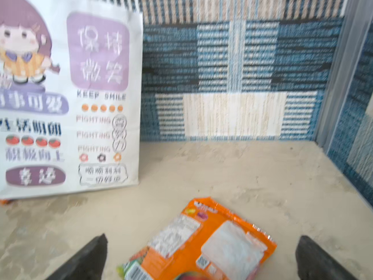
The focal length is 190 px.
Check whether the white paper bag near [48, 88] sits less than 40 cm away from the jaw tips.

Yes

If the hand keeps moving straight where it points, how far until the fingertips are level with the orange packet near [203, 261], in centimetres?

7.0 cm

